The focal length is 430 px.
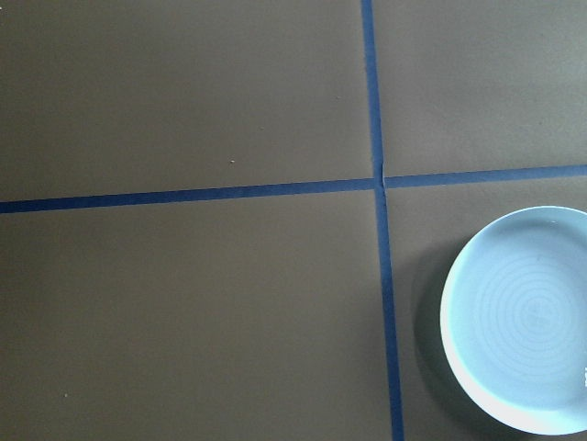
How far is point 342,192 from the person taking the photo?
380 mm

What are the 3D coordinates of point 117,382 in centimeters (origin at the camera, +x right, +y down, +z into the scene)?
(-14.9, 13.1, 36.6)

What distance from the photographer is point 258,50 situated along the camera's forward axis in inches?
15.28

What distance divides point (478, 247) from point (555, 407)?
0.469 ft

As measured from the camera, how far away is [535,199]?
380mm

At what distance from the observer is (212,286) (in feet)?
1.224

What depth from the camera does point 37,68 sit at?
0.385m

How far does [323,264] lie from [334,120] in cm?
12.7

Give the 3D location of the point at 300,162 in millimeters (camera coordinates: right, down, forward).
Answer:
(6, -58, 381)

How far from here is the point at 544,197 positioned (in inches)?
14.95

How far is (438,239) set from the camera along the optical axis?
1.238 ft

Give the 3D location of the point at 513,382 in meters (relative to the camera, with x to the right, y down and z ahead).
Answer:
(0.183, 0.129, 0.358)

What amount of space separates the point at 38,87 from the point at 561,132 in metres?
0.468

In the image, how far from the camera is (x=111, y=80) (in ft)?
1.263

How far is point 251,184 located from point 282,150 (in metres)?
0.041

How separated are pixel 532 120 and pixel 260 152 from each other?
0.244 metres

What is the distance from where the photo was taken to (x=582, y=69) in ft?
1.273

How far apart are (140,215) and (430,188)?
25.5 cm
